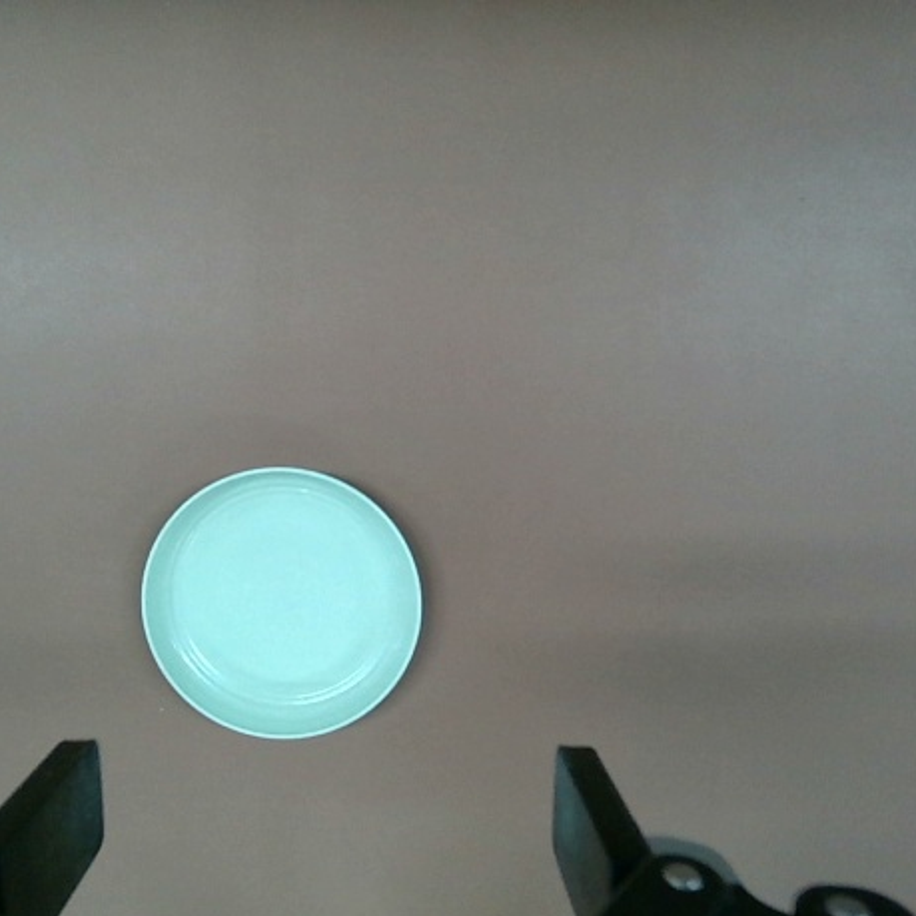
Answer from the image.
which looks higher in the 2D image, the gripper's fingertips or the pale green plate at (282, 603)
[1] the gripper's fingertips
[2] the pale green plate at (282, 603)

[2]

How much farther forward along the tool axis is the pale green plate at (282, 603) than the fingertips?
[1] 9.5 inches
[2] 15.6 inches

[2]

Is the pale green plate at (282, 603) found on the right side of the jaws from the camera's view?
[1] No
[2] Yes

[1]

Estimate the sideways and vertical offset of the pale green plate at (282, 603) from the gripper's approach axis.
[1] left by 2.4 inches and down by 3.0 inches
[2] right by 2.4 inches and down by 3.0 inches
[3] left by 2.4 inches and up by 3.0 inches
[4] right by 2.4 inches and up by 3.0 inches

[1]

